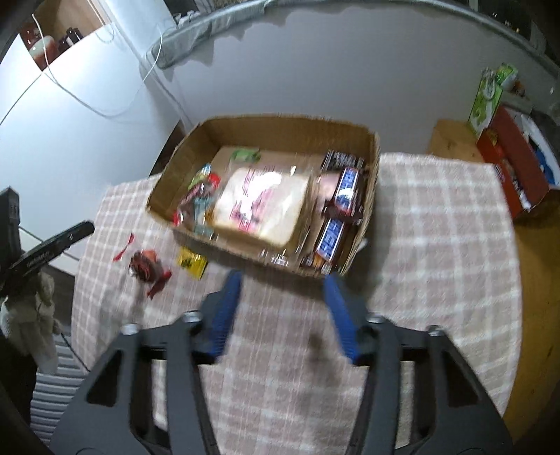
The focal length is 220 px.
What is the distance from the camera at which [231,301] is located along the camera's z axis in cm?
9.3

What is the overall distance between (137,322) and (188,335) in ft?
0.893

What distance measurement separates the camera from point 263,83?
57.8 centimetres

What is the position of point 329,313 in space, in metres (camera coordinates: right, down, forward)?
(0.048, 0.091, 0.196)

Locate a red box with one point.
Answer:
(515, 168)

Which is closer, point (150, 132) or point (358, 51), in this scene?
point (358, 51)

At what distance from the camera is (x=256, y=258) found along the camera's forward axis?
0.566ft

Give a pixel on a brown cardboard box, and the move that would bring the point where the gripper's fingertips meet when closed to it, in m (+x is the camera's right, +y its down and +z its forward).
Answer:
[175, 165], offset (-0.153, -0.118, 0.148)

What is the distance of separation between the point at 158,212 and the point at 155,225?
62mm

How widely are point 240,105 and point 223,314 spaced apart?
739mm

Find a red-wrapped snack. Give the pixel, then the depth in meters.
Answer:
[147,266], 0.241 meters

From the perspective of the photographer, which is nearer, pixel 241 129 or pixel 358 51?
pixel 241 129

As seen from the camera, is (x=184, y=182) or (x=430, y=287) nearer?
(x=430, y=287)

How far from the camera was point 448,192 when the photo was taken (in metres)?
0.211

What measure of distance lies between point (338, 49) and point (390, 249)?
554mm

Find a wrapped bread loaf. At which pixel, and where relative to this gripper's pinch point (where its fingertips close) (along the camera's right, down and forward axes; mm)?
(259, 203), offset (-23, -55, 93)

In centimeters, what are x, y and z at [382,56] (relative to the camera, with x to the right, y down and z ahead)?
(28.4, -46.2, 42.3)

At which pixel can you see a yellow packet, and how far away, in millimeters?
[191,261], 254 millimeters

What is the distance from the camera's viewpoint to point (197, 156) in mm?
308

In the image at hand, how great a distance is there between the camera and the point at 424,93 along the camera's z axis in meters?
0.484

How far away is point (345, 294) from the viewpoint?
91 mm

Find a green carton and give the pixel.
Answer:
(488, 95)

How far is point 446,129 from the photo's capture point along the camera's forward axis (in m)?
0.538
